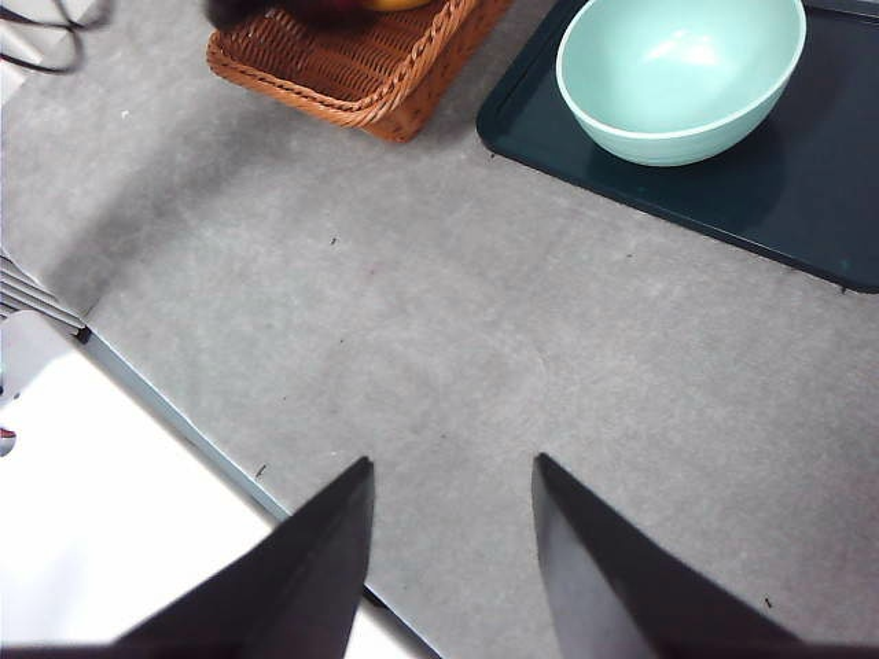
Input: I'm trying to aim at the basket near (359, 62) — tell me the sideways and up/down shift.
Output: The end effector points straight at the basket near (359, 62) after shifting 7 centimetres left and 9 centimetres up.
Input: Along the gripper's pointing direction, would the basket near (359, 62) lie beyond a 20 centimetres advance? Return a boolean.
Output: True
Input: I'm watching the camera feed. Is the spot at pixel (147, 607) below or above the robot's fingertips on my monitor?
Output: In the frame, the spot at pixel (147, 607) is below the robot's fingertips.
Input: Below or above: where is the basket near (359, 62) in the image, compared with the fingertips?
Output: The basket near (359, 62) appears above the fingertips in the image.
